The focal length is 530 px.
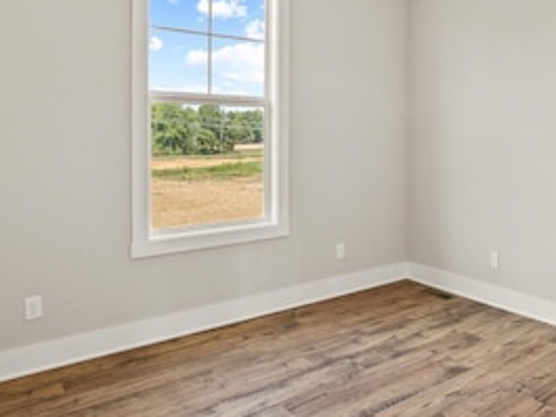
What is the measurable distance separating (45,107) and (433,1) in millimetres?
2932

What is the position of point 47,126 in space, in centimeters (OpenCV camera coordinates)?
(-120, -48, 325)

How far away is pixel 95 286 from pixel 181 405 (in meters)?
0.99

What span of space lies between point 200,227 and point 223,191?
0.94ft

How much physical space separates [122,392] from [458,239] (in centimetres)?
254

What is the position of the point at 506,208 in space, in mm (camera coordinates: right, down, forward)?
(1705, 7, 3722)

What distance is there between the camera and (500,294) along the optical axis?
3839mm

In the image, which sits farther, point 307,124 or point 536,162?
point 307,124

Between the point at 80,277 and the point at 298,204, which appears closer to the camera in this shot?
the point at 80,277

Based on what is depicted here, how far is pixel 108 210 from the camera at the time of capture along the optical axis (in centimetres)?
348

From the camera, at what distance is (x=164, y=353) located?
3518 mm

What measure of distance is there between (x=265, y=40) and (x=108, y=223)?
162 centimetres

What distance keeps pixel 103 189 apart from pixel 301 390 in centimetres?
163

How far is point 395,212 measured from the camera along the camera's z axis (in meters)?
4.60

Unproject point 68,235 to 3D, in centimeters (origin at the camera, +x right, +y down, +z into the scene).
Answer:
(-111, 12, 339)

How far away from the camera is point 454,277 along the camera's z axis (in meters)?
4.24

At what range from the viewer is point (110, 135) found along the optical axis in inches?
135

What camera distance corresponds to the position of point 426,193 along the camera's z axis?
444cm

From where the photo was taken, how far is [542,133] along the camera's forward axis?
3383mm

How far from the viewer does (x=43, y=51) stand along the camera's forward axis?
3.17 metres
